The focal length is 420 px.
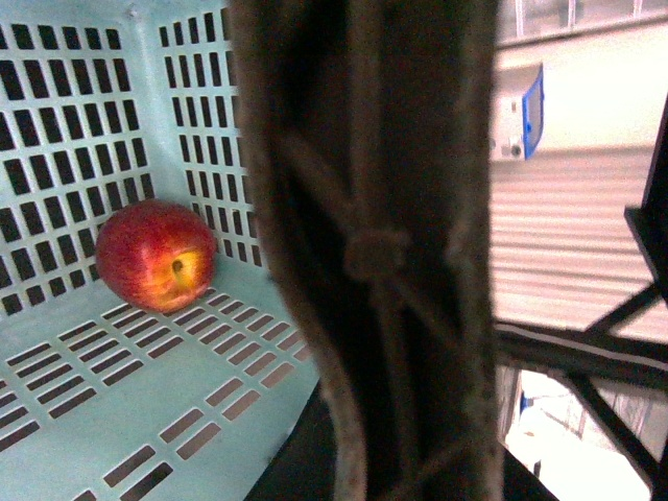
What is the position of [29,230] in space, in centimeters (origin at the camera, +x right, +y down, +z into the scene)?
(-19.2, -1.6, 26.0)

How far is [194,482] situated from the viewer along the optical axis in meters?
0.194

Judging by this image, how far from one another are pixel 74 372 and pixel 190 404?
3.20 inches

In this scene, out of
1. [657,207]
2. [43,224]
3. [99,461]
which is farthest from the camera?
[657,207]

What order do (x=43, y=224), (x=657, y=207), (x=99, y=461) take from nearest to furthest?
(x=99, y=461)
(x=43, y=224)
(x=657, y=207)

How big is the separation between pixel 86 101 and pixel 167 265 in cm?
11.7

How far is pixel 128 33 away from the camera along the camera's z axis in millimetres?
276

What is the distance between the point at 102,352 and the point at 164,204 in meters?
0.106

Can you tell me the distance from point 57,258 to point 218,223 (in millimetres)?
108

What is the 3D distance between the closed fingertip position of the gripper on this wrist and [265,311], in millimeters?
208

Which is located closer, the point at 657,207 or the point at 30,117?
the point at 30,117

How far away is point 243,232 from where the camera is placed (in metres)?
0.305

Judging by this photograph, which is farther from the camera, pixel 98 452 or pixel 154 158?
pixel 154 158

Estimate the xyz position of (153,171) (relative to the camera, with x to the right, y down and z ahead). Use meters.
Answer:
(-0.134, -0.062, 0.309)

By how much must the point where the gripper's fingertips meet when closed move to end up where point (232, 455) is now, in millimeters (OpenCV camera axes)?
(-60, 79, 105)

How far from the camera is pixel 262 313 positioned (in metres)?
0.299

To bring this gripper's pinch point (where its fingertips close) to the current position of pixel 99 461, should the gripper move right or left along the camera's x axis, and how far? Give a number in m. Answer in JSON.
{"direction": "left", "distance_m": 0.123}

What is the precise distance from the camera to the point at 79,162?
273 millimetres

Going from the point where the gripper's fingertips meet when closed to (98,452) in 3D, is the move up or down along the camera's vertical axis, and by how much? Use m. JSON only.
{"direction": "down", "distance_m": 0.077}

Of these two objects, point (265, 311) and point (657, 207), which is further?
point (657, 207)

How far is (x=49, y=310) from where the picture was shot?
27.9 cm

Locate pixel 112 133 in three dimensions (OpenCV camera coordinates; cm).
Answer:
(-15.1, -8.3, 28.2)

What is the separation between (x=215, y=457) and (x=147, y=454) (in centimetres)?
3.4

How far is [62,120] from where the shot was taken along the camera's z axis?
258mm

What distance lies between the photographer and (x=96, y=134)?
0.275 meters

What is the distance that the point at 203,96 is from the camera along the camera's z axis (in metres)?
0.281

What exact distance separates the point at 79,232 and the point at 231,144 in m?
0.119
